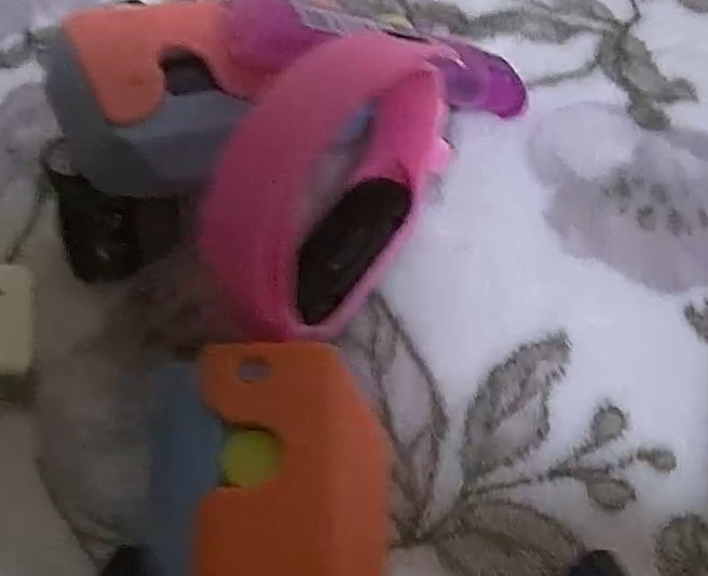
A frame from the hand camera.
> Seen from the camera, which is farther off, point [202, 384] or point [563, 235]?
point [563, 235]
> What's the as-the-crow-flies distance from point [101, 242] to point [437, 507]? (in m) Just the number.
0.087
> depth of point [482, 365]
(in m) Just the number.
0.136
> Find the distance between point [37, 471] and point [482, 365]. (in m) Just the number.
0.097
